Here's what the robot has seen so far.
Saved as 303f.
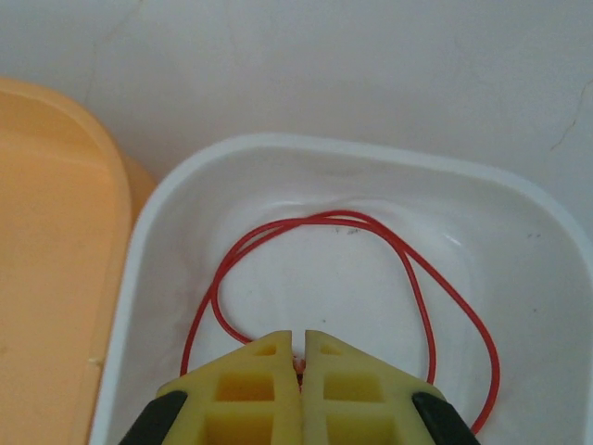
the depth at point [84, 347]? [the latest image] 18.2 cm.
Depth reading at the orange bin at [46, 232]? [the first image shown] 18.7 cm.
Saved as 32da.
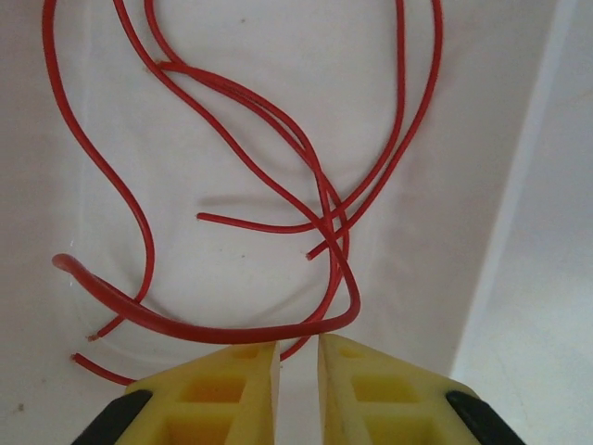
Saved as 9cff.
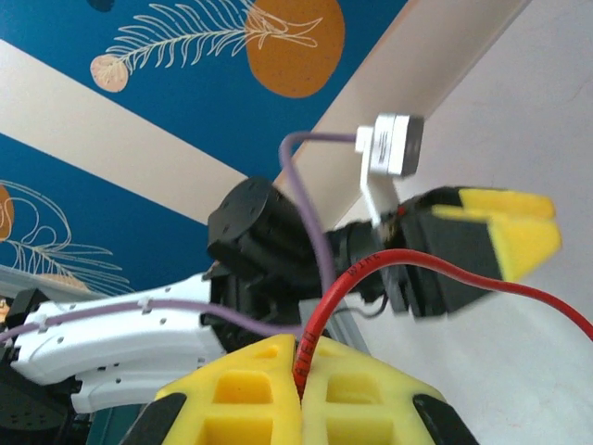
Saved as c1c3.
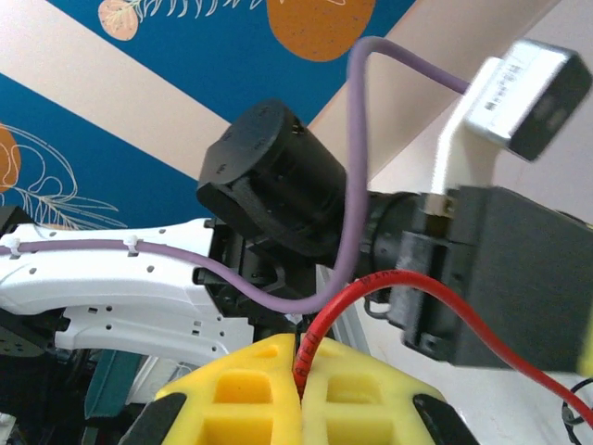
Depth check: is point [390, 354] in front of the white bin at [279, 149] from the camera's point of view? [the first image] No.
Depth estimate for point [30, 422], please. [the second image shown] 12.8 cm.
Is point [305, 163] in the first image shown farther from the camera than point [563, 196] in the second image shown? No.
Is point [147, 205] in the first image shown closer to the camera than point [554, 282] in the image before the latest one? Yes.
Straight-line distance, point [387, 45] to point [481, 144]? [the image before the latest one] 22.7 cm.
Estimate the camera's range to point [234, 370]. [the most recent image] 7.2 cm.
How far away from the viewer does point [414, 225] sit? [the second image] 16.9 cm.
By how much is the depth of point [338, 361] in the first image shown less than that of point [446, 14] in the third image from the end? 7.2 cm.
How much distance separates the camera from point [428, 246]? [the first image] 17.9 cm.
